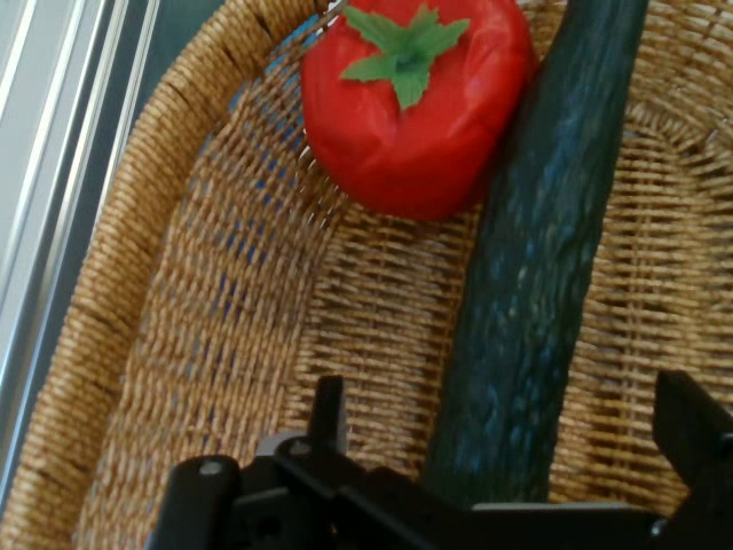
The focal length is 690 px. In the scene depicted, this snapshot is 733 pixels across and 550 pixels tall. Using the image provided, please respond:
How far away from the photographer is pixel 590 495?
0.216 metres

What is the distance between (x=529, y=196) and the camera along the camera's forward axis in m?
0.191

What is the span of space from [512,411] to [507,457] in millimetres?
12

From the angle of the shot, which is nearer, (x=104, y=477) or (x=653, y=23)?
(x=104, y=477)

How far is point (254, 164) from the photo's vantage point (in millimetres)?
240

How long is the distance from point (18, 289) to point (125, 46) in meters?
0.126

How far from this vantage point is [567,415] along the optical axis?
0.738ft

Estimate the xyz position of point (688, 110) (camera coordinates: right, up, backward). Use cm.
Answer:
(11.3, 5.8, -24.6)

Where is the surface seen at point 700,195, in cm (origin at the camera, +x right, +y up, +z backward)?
(11.4, 2.7, -24.0)

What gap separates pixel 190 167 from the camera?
0.724ft

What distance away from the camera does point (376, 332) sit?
24.5 cm

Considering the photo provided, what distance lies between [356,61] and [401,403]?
0.113 metres

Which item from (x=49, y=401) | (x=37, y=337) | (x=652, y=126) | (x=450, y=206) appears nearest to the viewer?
(x=49, y=401)

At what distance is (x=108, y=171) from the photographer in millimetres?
313

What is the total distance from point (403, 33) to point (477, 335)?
0.296 feet

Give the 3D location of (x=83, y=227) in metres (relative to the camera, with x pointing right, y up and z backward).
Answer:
(-0.123, 0.020, -0.304)

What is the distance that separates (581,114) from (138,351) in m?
0.146

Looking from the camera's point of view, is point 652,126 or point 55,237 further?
point 55,237

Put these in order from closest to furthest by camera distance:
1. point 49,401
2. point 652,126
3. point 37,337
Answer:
point 49,401
point 652,126
point 37,337

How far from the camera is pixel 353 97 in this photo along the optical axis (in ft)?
0.666

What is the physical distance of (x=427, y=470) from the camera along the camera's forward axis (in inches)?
7.70

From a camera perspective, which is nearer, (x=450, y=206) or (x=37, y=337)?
(x=450, y=206)

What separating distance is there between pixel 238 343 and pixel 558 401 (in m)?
0.108
